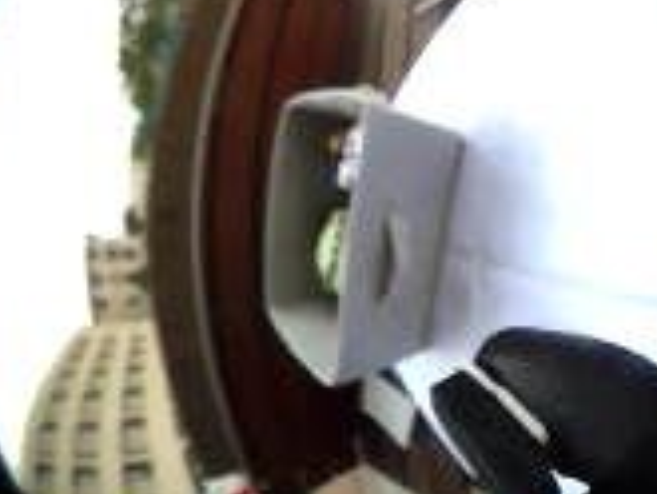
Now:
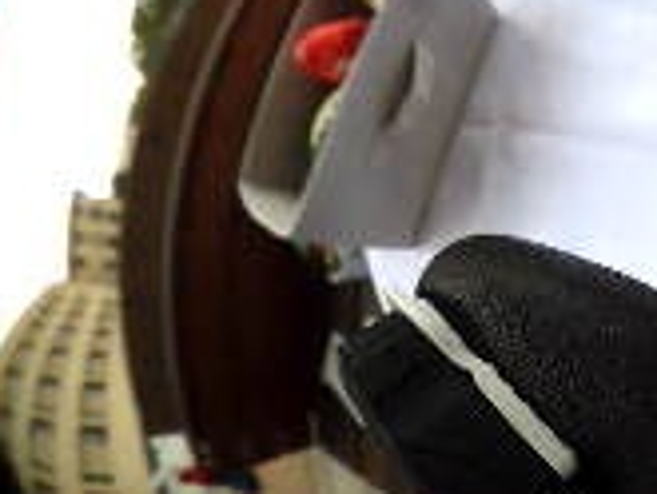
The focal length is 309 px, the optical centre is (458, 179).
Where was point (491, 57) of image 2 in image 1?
[463, 182]
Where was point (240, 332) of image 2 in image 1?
[282, 379]
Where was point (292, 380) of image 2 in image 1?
[334, 413]
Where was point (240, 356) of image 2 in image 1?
[286, 400]
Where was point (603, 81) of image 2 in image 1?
[566, 225]
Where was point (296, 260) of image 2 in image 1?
hidden
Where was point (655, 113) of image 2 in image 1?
[612, 261]
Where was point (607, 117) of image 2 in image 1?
[569, 262]
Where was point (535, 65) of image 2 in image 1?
[505, 200]
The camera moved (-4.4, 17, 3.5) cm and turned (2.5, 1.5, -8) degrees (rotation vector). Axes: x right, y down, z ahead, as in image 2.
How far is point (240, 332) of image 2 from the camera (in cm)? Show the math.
Same point in image 1: (282, 379)
Lens distortion: too large to triangulate
Depth by eye ≈ 84.1 cm
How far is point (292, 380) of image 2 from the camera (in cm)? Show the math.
Same point in image 1: (334, 413)
Lens distortion: too large to triangulate
Depth by eye ≈ 93.7 cm
